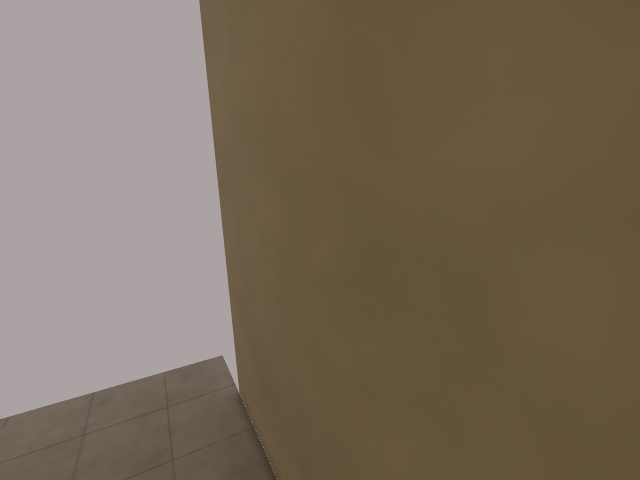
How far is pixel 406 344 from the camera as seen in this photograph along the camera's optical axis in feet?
1.39

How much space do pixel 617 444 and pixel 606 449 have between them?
10 mm

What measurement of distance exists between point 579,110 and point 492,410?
277mm

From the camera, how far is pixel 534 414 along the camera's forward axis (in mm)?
282

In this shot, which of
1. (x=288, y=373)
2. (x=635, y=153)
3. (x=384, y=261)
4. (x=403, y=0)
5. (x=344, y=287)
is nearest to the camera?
(x=635, y=153)

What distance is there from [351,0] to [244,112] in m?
0.55

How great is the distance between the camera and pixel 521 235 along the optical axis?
10.70 inches

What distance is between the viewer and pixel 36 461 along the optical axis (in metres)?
1.25

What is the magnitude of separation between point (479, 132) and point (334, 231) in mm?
296

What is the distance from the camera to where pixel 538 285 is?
0.869 ft

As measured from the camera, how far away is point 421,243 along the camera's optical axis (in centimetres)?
37.5

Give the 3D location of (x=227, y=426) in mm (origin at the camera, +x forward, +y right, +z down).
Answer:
(1393, -400, 807)

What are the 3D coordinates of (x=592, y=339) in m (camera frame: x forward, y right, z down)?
(0.236, 0.200, 0.073)

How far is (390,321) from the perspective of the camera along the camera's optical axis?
44.6cm

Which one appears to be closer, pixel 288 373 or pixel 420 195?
pixel 420 195

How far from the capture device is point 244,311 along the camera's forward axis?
49.38 inches

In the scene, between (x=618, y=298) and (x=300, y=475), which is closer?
(x=618, y=298)

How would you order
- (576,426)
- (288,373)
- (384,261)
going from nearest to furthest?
1. (576,426)
2. (384,261)
3. (288,373)

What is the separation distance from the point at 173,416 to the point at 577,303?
5.492 feet

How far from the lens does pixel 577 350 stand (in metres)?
0.25

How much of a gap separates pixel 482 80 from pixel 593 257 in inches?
6.72

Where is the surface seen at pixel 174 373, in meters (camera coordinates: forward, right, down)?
(1.784, -0.807, 0.741)

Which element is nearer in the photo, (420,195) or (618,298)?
(618,298)
